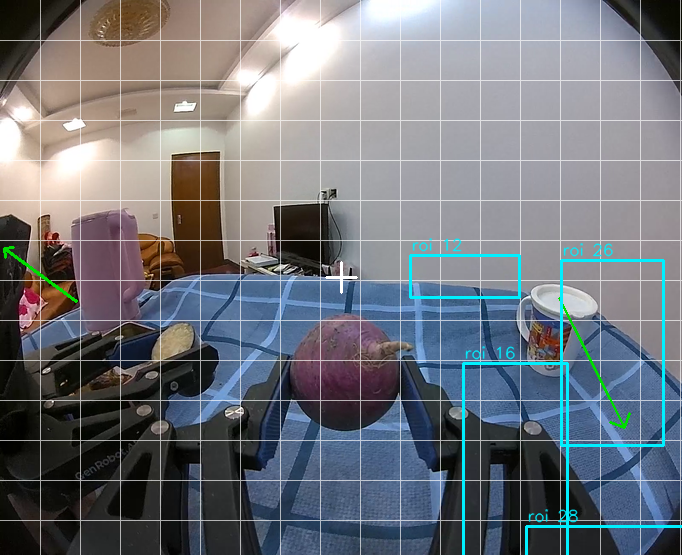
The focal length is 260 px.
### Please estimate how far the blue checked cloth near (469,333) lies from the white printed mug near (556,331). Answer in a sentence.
The vector from the blue checked cloth near (469,333) to the white printed mug near (556,331) has a length of 133 millimeters.

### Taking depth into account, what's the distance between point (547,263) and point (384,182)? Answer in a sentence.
Going straight from point (547,263) to point (384,182) covers 1022 millimeters.

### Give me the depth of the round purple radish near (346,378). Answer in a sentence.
The camera sees the round purple radish near (346,378) at a depth of 91 millimeters.

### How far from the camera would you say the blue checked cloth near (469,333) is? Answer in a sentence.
The z-distance from the camera to the blue checked cloth near (469,333) is 341 millimeters.

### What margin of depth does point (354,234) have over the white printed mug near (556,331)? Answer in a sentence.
From the camera, point (354,234) is more distant than the white printed mug near (556,331) by 1548 millimeters.

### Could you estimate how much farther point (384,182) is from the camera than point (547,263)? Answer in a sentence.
The depth offset of point (384,182) relative to point (547,263) is 589 millimeters.

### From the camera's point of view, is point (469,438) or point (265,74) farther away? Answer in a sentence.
When point (265,74) and point (469,438) are compared by camera distance, the farther is point (265,74).

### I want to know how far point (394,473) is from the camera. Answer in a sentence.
Point (394,473) is at a depth of 160 millimeters.

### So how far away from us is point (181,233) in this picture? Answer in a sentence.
The distance from the camera to point (181,233) is 3603 millimeters.

